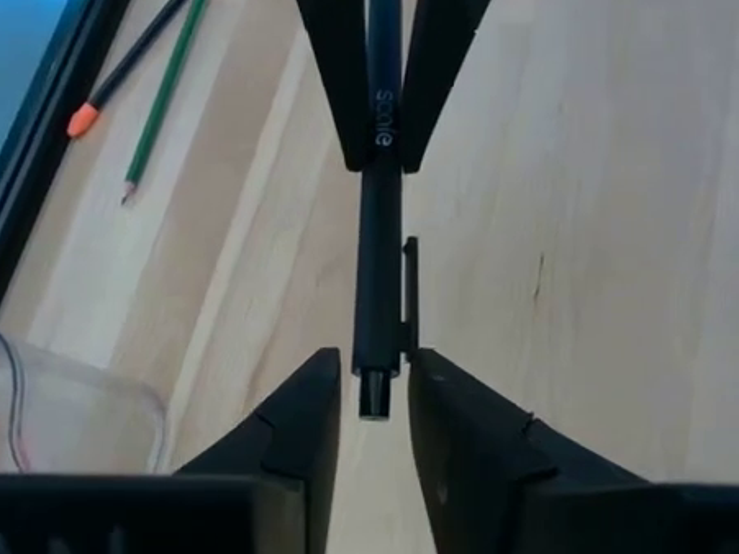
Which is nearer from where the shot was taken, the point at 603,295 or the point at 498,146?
the point at 603,295

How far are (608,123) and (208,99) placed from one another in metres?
0.232

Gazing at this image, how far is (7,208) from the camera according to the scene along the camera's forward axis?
1.060 feet

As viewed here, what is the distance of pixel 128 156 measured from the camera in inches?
13.16

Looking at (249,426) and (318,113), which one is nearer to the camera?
(249,426)

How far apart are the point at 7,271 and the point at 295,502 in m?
0.355

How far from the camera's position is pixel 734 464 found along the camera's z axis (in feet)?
0.702

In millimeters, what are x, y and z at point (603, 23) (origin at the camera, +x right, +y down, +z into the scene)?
(121, -132, 285)

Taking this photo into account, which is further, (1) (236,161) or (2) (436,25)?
(1) (236,161)

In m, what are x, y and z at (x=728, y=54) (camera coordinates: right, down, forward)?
(0.169, -0.105, 0.265)

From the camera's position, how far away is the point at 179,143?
0.328m

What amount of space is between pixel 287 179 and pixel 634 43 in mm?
192

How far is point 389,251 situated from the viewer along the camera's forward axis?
0.118 meters

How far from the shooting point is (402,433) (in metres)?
0.244

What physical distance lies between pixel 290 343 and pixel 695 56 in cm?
24.2

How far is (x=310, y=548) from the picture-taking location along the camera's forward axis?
0.206 ft

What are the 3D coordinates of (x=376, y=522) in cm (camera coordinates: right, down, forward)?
(0.3, 10.9, 23.5)

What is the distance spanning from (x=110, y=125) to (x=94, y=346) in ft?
0.502

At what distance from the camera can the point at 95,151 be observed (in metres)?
0.342

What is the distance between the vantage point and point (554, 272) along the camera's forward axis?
0.252m

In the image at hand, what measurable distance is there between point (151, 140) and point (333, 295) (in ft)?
0.548

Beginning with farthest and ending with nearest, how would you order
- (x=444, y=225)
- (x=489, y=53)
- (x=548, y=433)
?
(x=489, y=53) > (x=444, y=225) > (x=548, y=433)

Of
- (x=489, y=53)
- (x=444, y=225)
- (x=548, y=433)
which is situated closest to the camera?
(x=548, y=433)
